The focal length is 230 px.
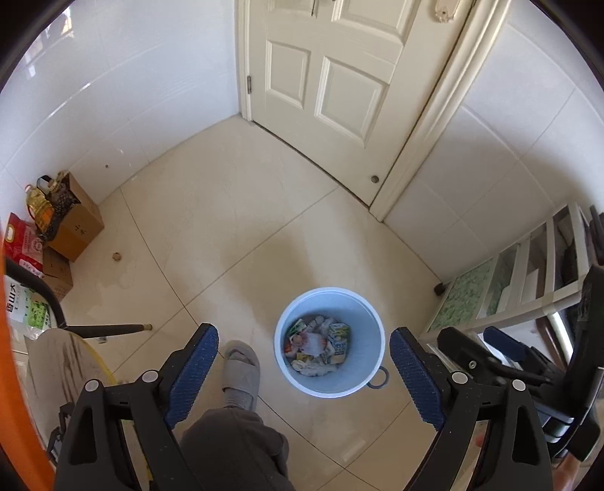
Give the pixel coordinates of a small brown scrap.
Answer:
(117,257)

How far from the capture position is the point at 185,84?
22.25 inches

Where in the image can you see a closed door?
[328,76]

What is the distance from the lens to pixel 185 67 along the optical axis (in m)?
0.508

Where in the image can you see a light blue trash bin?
(362, 325)

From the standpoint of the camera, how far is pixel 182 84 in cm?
55.9

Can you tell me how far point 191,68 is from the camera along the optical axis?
524 mm
